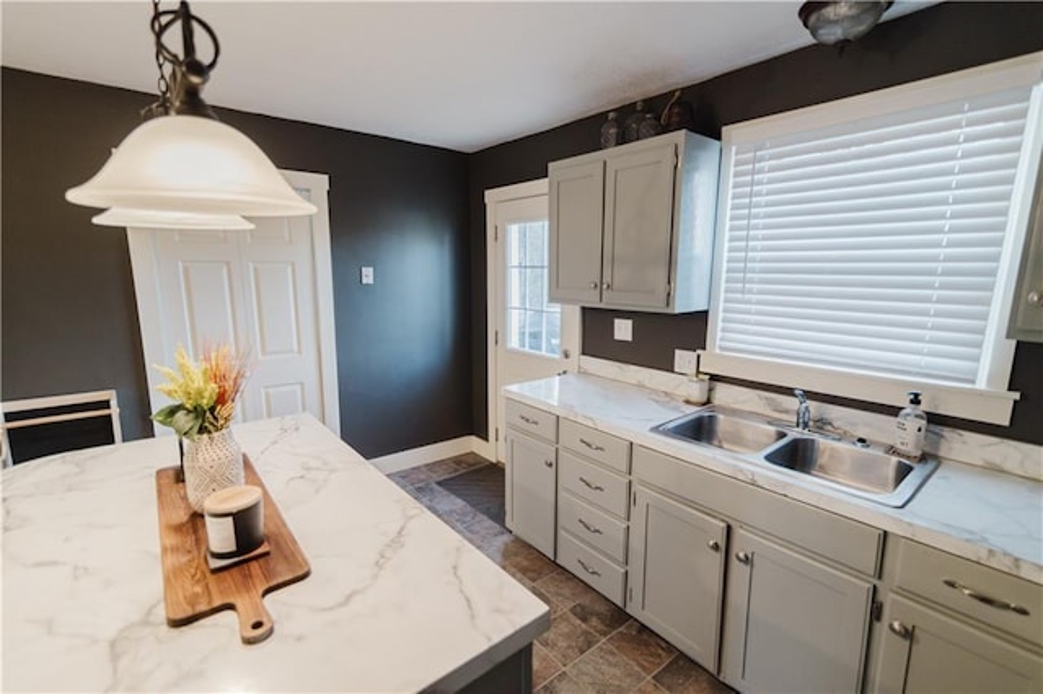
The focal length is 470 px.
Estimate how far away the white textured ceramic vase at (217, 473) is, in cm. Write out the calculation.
Edge pixels: (202, 434), (202, 512)
Actual size ≈ 20.2 cm
Size in the image = 512 − 434 = 78 px
Depth = focal length × actual size ÷ size in the image = 470 × 20.2 ÷ 78 = 121.7 cm
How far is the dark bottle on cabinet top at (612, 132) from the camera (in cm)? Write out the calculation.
Edge pixels: (611, 111), (611, 148)
Actual size ≈ 18.8 cm
Size in the image = 148 − 111 = 37 px
Depth = focal length × actual size ÷ size in the image = 470 × 18.8 ÷ 37 = 238.8 cm
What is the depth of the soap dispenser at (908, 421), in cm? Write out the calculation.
Edge pixels: (915, 390), (906, 458)
Actual size ≈ 23.7 cm
Size in the image = √((915 − 906)² + (458 − 390)²) = 69 px
Depth = focal length × actual size ÷ size in the image = 470 × 23.7 ÷ 69 = 161.4 cm
